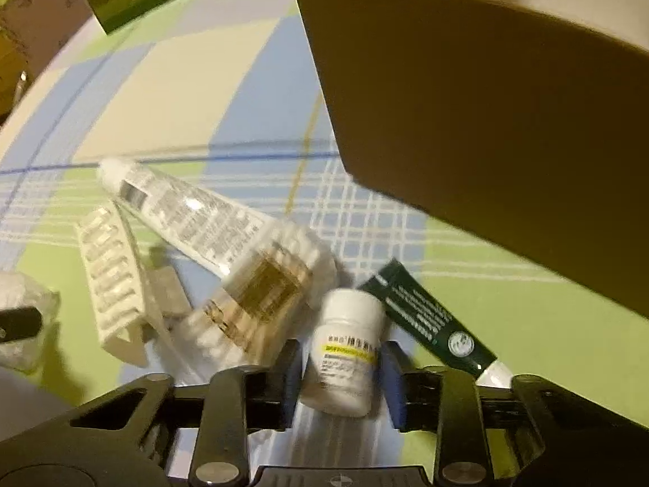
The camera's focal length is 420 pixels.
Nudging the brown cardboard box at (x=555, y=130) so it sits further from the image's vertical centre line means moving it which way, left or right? right
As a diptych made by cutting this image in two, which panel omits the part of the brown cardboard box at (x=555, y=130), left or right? left
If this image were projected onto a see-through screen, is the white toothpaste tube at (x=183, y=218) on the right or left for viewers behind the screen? right
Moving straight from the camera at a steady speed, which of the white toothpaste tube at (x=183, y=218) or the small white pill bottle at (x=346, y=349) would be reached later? the white toothpaste tube
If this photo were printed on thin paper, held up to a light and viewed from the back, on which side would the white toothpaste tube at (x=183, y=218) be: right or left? right
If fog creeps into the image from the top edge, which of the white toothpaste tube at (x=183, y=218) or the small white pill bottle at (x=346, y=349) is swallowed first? the white toothpaste tube
